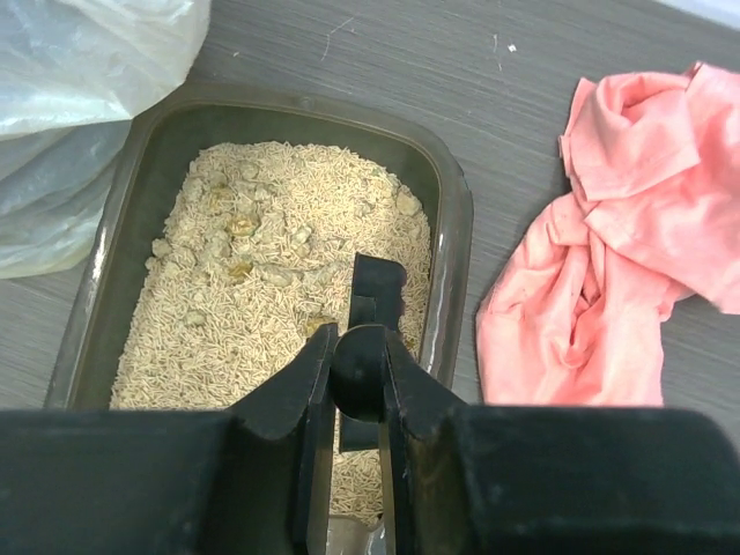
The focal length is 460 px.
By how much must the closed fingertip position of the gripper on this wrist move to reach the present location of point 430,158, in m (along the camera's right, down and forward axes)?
(0.044, -0.096, 0.138)

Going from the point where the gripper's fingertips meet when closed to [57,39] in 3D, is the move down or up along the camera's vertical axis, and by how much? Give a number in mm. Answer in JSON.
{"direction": "up", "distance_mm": 110}

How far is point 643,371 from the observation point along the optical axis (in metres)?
0.35

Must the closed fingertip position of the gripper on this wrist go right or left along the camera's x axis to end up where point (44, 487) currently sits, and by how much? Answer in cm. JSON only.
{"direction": "left", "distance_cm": 2.0}

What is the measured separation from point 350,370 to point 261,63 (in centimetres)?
38.7

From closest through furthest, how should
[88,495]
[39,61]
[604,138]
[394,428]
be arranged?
[88,495]
[394,428]
[39,61]
[604,138]

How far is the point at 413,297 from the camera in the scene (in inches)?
14.57

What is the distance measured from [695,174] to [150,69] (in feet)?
1.25

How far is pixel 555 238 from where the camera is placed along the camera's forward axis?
37.7cm

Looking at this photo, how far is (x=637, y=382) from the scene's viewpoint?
346 mm

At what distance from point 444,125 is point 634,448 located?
0.42m

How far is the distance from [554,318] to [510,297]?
0.04 m

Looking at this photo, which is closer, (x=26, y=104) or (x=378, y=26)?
(x=26, y=104)

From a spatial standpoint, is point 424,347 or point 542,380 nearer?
point 424,347

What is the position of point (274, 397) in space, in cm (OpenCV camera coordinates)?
(-1.7, 2.2, 8.7)

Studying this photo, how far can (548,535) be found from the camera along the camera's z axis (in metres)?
0.03

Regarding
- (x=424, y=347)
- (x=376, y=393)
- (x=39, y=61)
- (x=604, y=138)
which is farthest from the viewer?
(x=604, y=138)

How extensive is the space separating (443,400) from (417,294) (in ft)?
0.94

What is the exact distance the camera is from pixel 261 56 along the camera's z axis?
418mm

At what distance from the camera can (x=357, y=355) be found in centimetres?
11.8

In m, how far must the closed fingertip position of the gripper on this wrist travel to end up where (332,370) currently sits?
0.04

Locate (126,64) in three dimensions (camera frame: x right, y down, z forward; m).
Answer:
(-0.101, -0.093, 0.191)

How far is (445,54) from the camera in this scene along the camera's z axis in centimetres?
42.7

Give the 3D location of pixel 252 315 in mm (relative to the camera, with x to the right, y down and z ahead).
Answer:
(-88, 25, 358)

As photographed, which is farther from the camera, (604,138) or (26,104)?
(604,138)

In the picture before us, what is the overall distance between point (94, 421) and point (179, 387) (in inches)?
13.67

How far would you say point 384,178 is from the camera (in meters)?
0.38
